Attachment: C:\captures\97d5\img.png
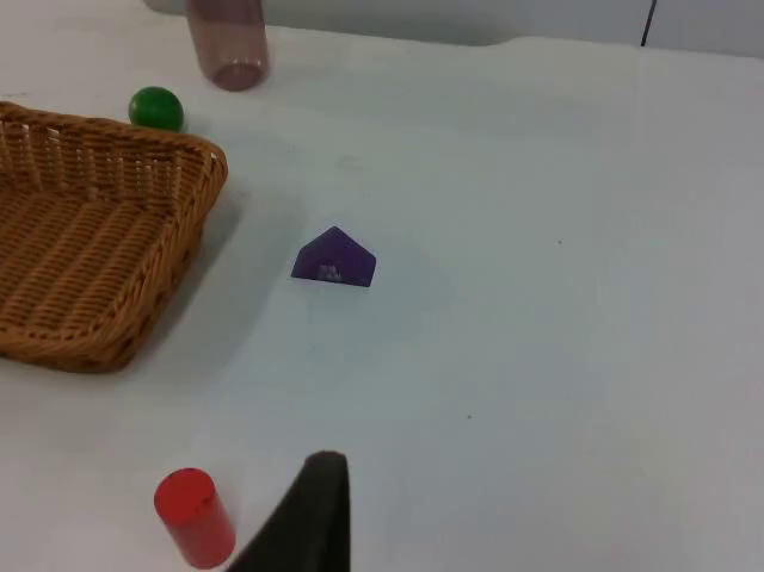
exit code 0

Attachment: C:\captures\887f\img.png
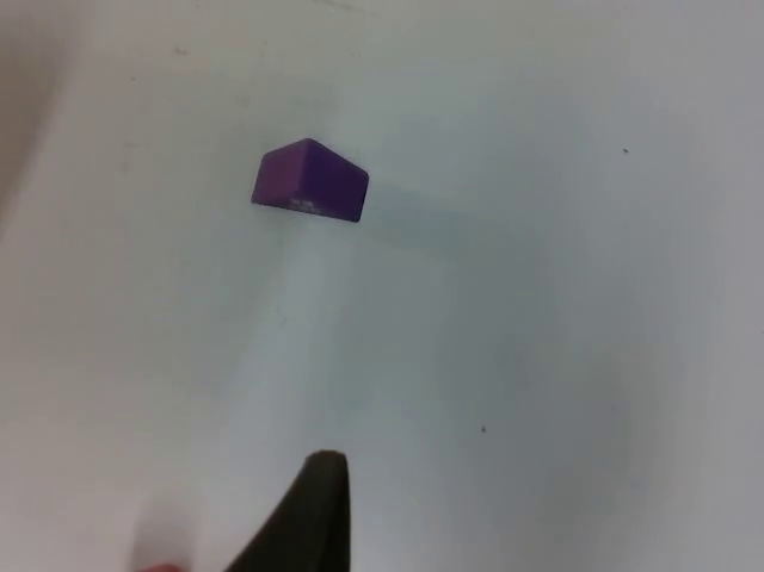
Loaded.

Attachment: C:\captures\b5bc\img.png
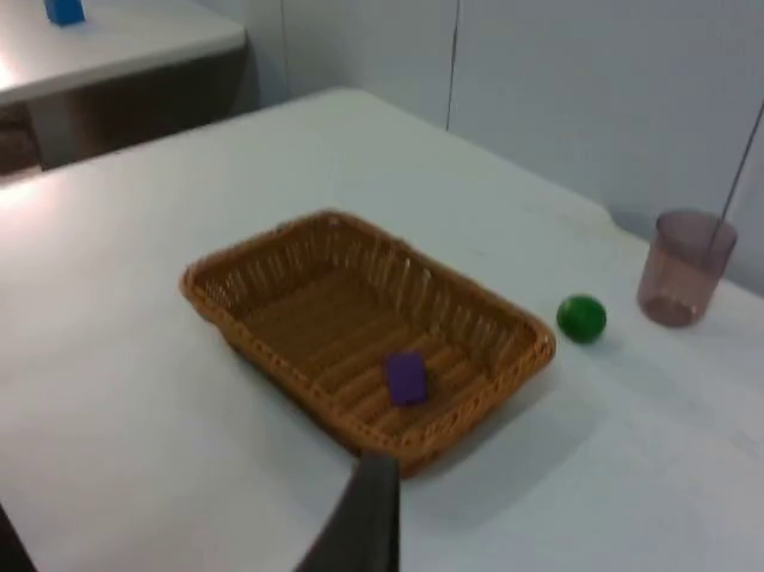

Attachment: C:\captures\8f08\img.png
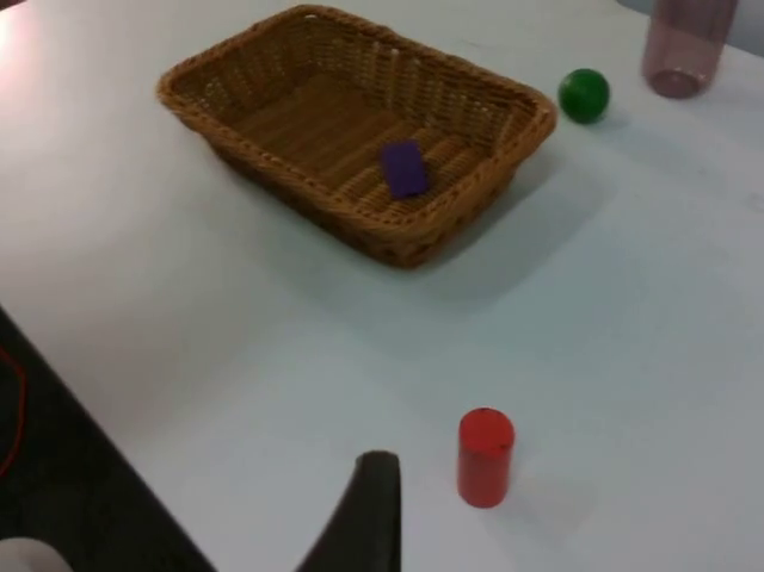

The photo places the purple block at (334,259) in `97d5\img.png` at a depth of fifty centimetres.
